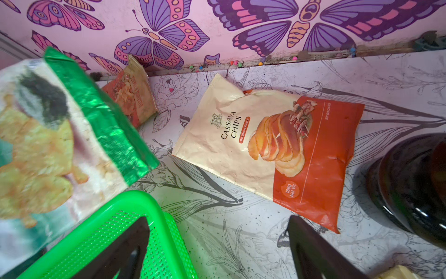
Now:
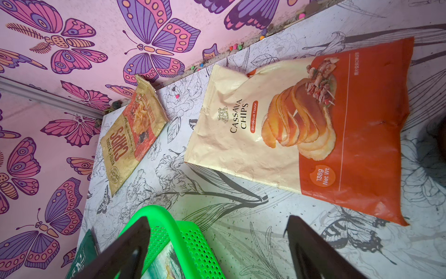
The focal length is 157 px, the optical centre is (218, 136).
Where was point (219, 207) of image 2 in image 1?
[196, 202]
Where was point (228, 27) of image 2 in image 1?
[234, 45]
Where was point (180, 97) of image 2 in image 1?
[174, 92]
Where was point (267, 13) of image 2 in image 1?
[270, 46]
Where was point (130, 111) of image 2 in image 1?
[113, 89]
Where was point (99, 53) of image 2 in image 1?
[96, 20]
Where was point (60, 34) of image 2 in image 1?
out of view
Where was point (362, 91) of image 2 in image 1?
[328, 132]
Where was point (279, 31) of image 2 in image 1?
[275, 64]
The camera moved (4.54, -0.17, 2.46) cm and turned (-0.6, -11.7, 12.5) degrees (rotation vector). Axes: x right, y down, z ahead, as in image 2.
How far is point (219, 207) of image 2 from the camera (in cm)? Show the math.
Match in image 1: (196, 202)
Lens distortion: small, but non-square pixels can throw off triangulation
Estimated depth ≈ 27.9 cm
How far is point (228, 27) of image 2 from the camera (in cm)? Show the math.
Match in image 1: (234, 45)
Lens distortion: small, but non-square pixels can throw off triangulation
Estimated depth ≈ 32.6 cm
